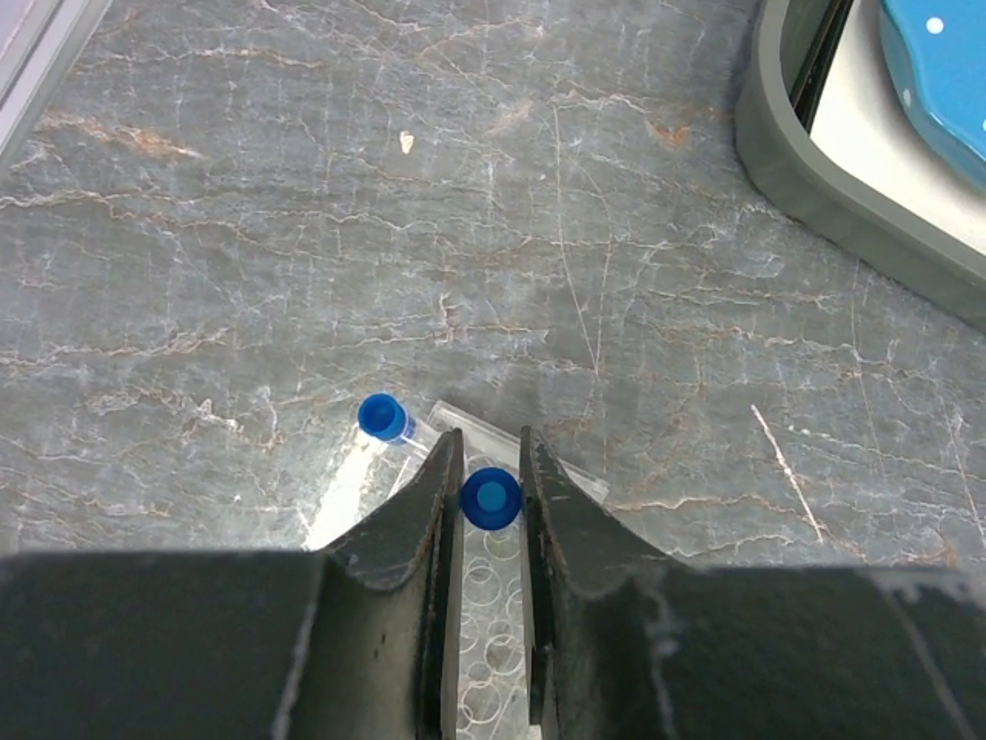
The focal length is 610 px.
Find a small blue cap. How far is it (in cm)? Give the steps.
Location: (381, 417)
Endpoints: (360, 405), (404, 427)
Size in the image = sqrt((404 - 360)^2 + (427 - 405)^2) = 49 px
Actual size: about 1.5 cm
Depth = focal length * actual size / size in the image = 610 * 1.5 / 49 = 18.7 cm
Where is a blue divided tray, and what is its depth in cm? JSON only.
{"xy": [932, 39], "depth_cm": 25.1}
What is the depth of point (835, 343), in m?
0.284
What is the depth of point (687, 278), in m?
0.281
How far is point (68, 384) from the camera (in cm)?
25.5
